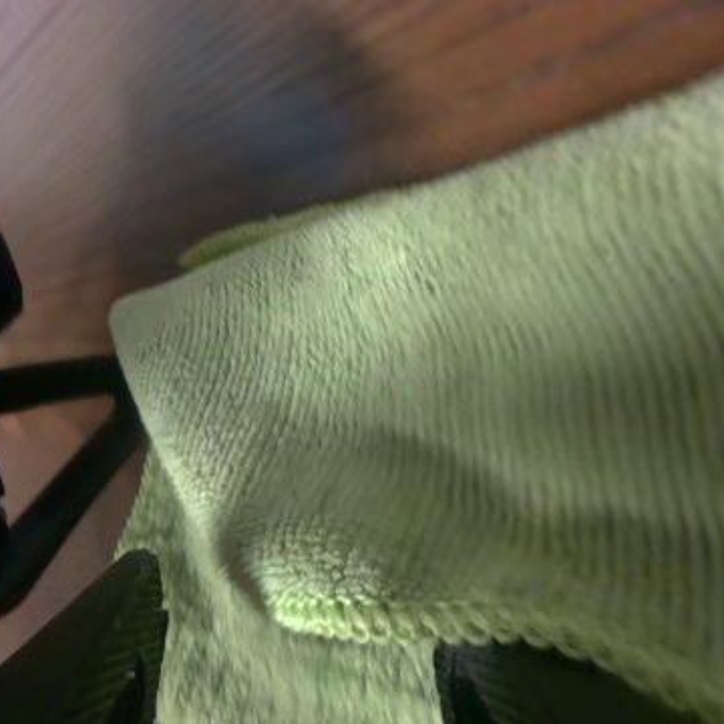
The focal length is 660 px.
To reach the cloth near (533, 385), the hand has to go right.
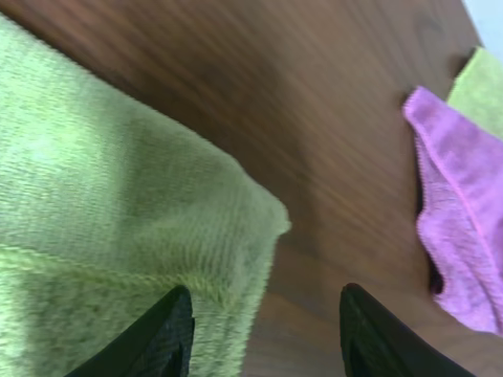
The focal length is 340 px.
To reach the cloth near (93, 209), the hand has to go left.
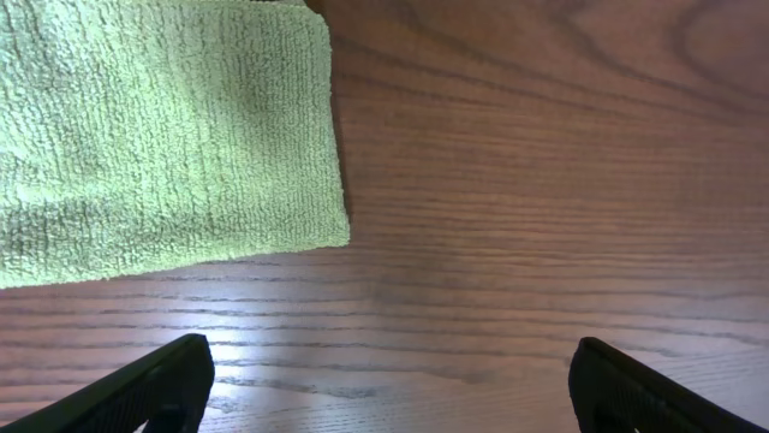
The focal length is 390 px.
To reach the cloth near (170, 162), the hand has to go left.
